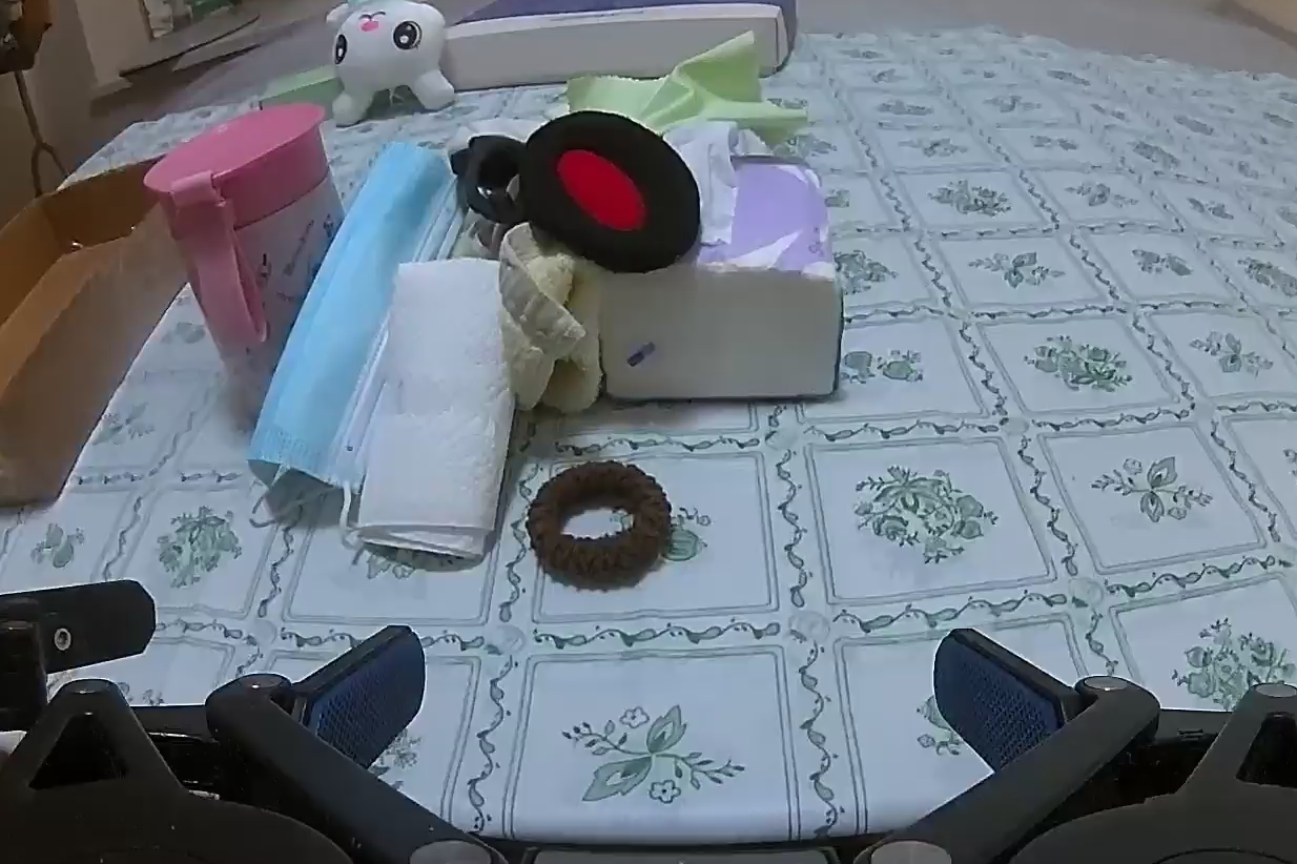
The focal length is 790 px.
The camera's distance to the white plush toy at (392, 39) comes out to 640mm.
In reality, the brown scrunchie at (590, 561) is 53mm wide.
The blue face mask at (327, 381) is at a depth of 295mm.
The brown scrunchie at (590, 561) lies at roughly 269mm from the camera.
